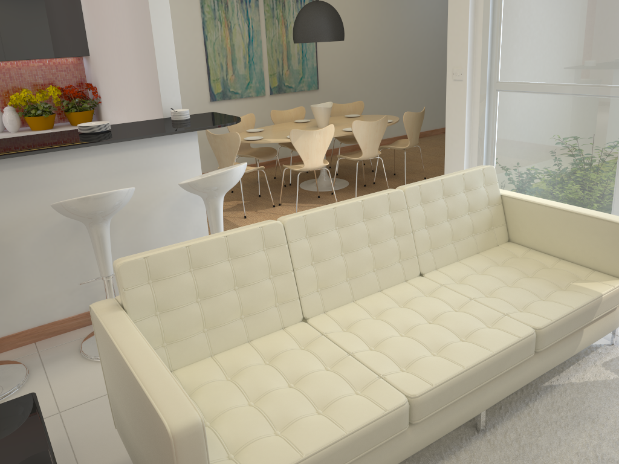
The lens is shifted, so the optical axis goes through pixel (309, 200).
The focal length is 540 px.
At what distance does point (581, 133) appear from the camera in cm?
444

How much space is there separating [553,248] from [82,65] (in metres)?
5.27

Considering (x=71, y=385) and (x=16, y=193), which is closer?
(x=71, y=385)

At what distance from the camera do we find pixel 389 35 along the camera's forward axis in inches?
333

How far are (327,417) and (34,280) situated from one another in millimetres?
2260

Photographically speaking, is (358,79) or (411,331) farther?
(358,79)

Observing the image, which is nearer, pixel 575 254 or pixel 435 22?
pixel 575 254

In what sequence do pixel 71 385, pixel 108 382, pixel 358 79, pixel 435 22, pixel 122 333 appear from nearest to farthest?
pixel 122 333 → pixel 108 382 → pixel 71 385 → pixel 358 79 → pixel 435 22

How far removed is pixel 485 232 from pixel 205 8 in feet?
16.1

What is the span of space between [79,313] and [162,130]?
1325 mm

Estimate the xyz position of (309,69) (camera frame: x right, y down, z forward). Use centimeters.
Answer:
(0, -189, 773)

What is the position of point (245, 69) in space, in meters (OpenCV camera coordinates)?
(-0.85, -1.75, 7.17)

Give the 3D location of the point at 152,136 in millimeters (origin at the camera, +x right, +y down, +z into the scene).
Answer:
(-1007, -407, 3424)

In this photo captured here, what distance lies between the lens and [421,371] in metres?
2.16

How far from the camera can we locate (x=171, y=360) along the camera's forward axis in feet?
7.31

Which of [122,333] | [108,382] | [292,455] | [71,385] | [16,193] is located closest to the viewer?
[292,455]

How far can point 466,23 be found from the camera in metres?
4.97

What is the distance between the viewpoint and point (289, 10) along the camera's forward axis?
7351mm

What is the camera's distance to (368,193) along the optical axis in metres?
6.22

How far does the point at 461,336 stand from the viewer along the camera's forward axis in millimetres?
2415

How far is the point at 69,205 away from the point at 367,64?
627 cm

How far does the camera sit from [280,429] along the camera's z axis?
1.90 meters

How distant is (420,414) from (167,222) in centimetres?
229
